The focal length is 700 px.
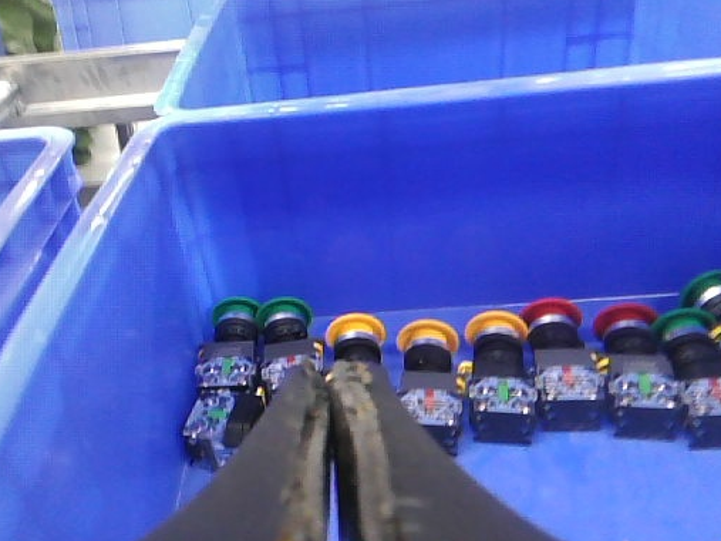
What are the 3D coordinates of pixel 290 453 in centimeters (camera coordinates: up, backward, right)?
(-2.2, -8.6, -0.9)

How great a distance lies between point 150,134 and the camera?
0.404 m

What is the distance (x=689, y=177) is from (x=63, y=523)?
391 millimetres

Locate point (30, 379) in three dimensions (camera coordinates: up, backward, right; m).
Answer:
(-0.038, -0.241, -0.115)

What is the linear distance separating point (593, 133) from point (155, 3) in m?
1.187

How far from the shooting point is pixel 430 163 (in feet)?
1.408

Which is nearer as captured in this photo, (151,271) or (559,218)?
(151,271)

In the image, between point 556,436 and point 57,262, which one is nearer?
point 57,262

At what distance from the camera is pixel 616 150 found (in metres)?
0.427

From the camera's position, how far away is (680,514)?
0.357 meters

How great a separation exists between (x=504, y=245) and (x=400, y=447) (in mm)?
392

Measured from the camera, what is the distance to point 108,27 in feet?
4.591

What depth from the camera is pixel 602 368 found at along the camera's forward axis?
0.417 m

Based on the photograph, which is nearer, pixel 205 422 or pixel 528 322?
pixel 205 422

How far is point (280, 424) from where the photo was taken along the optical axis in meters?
0.096

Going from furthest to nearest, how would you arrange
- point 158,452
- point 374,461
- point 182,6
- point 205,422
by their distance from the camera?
point 182,6 → point 205,422 → point 158,452 → point 374,461

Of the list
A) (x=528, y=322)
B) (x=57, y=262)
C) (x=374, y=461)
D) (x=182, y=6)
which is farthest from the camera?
(x=182, y=6)

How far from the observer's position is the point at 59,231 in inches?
14.89

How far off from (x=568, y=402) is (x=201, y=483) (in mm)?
208

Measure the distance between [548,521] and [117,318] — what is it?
23.6cm

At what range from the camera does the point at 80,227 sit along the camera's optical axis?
32.1cm

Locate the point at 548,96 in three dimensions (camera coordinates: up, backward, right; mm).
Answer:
(101, -407, 108)

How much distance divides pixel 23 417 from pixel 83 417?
4.5cm
